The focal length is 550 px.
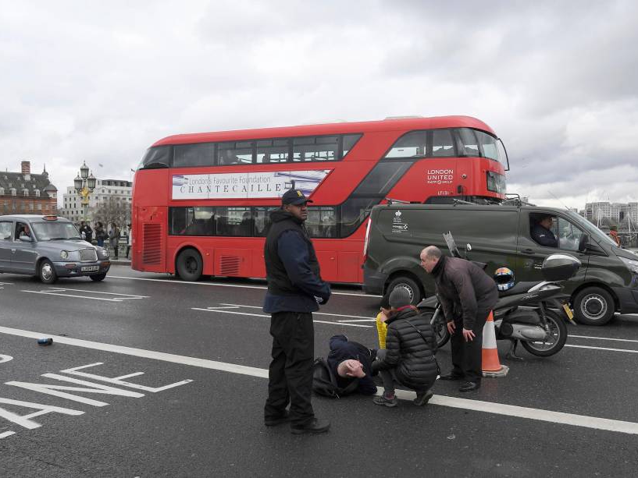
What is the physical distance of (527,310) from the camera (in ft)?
22.3

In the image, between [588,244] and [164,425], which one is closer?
[164,425]

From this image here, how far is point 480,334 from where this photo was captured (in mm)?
5541

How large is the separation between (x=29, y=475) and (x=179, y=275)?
1366cm

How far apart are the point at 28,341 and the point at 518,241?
7.94m

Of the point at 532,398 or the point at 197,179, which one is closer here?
the point at 532,398

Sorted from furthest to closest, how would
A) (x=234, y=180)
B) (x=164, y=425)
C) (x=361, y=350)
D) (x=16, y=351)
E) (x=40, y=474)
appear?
(x=234, y=180) > (x=16, y=351) > (x=361, y=350) > (x=164, y=425) > (x=40, y=474)

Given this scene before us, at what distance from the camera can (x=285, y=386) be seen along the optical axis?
14.5 ft

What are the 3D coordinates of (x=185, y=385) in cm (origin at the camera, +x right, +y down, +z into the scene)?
(-134, 147, 556)

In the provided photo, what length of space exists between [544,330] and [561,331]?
20cm

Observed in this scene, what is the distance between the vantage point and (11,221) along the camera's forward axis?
1682 centimetres

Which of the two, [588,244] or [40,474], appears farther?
[588,244]

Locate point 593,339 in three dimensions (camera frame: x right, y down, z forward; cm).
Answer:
(396, 146, 789)

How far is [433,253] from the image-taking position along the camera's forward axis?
541 centimetres

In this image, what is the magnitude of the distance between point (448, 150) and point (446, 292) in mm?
7774

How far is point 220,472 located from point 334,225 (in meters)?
11.0

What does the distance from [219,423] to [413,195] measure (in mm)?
9486

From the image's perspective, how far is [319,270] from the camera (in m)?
4.34

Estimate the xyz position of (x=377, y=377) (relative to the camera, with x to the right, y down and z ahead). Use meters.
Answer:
(0.63, 1.49, 5.92)

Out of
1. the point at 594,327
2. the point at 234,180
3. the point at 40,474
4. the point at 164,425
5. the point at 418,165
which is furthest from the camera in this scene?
the point at 234,180

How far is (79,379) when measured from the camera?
580 cm

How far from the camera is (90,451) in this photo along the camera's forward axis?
12.9 feet

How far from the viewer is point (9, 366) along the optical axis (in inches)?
252
